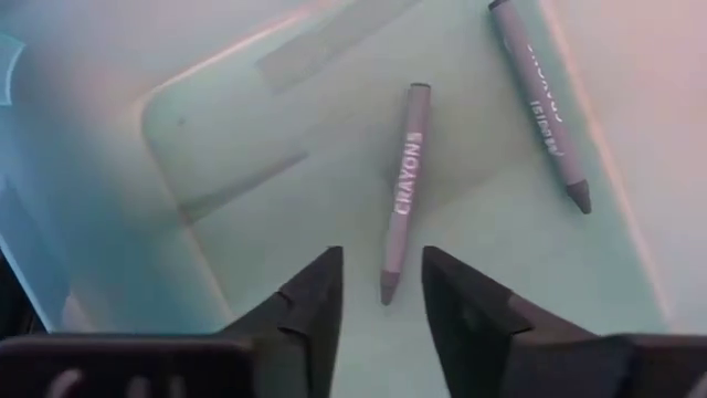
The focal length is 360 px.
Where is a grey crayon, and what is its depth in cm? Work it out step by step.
Location: (418, 93)
Edges: (390, 300), (422, 83)
Span in the image = sqrt((422 - 390)^2 + (300 - 83)^2) = 219 px
True span ≈ 9.0 cm
Depth = focal length * true span / span in the image = 360 * 9.0 / 219 = 14.8 cm
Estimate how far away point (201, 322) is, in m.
0.155
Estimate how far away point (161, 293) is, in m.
0.153
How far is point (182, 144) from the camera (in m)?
0.149
